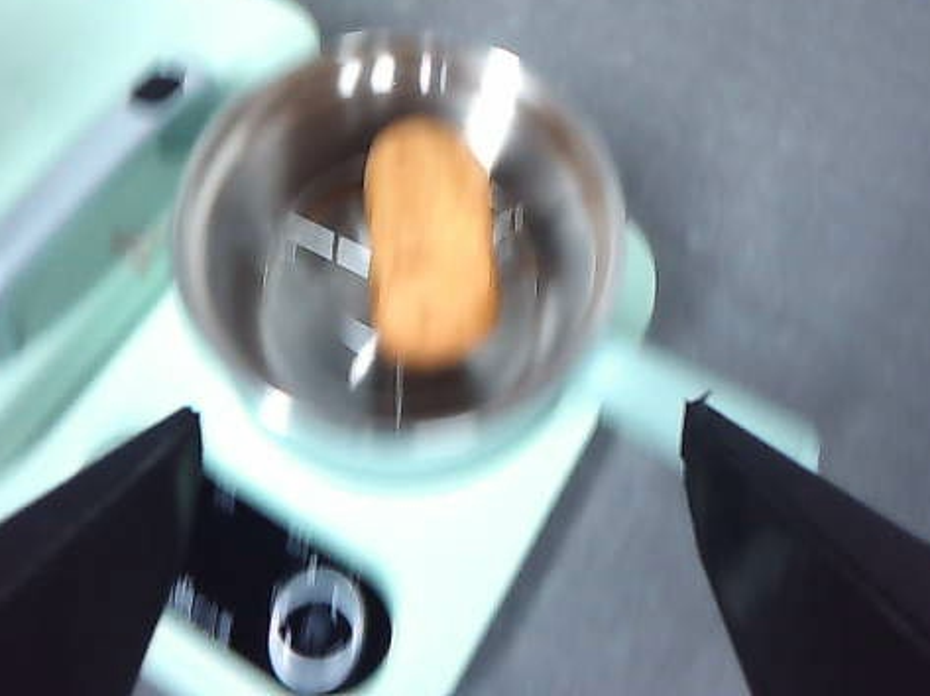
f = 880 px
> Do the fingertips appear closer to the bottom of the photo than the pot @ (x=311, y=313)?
yes
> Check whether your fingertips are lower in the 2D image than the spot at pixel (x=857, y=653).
no
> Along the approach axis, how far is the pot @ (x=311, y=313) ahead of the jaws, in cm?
about 20.2 centimeters
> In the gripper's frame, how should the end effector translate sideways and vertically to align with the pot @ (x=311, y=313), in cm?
5.0 centimeters left / 8.5 centimeters down
